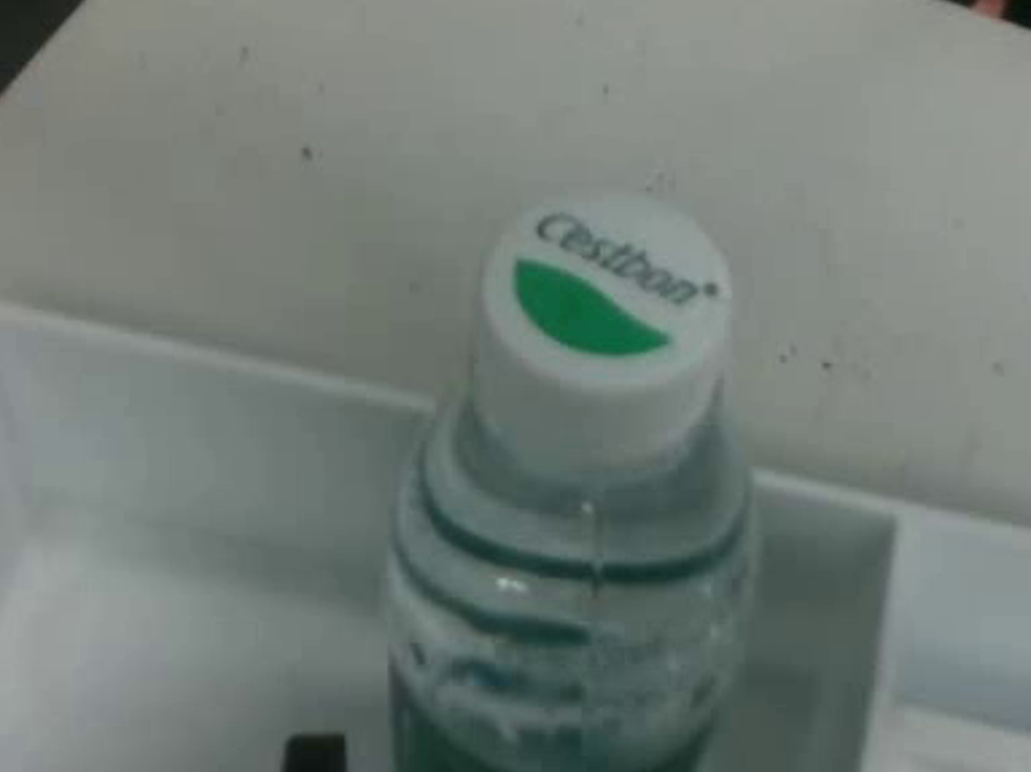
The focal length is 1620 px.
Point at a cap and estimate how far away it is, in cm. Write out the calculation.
Location: (601, 345)
Endpoints: (602, 195), (602, 469)
Apparent span = 469 − 195 = 274 px
Actual span ≈ 4.0 cm
Depth = focal length × actual span ÷ apparent span = 1620 × 4.0 ÷ 274 = 23.6 cm
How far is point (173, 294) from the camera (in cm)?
43.4
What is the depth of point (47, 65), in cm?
47.4
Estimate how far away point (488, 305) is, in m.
0.231
